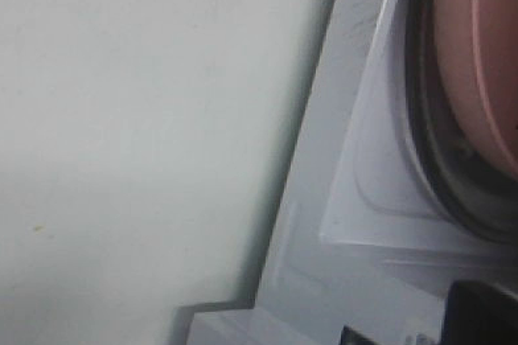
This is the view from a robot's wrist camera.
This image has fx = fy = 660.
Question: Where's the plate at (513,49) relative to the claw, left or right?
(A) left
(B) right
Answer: (B)

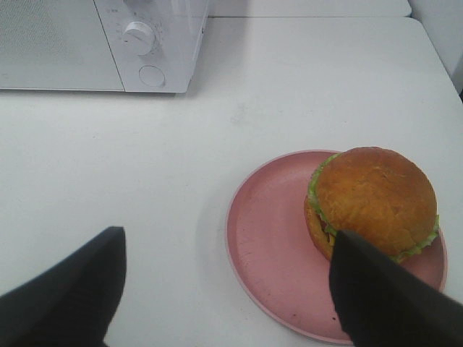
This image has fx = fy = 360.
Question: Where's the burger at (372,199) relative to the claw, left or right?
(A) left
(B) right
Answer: (B)

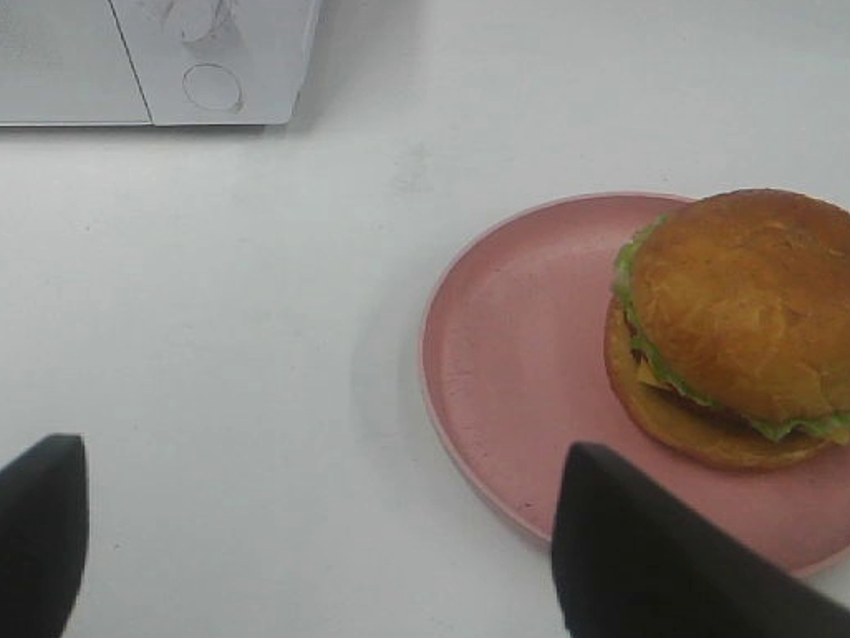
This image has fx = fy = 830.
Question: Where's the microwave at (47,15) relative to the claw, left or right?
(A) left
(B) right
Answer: (A)

